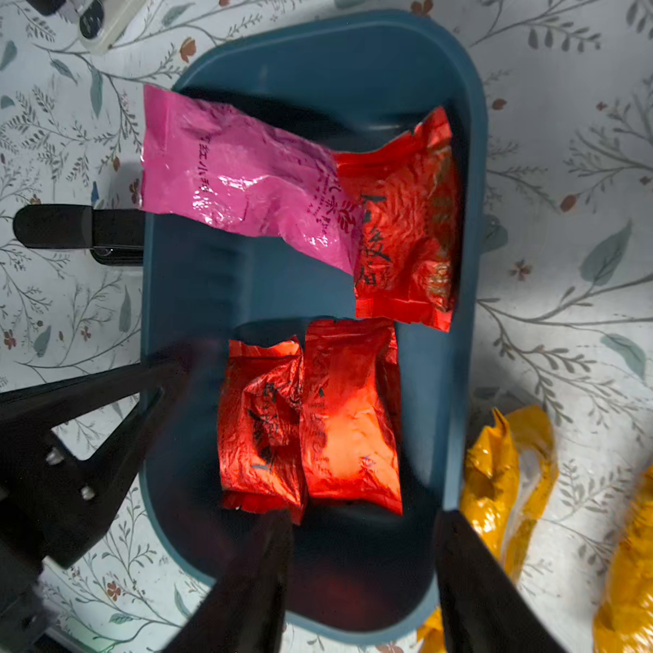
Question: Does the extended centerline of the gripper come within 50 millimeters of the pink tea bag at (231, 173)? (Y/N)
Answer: N.

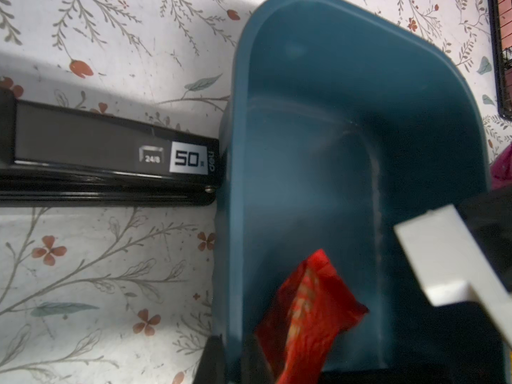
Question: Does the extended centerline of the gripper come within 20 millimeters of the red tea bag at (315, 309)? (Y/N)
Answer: N.

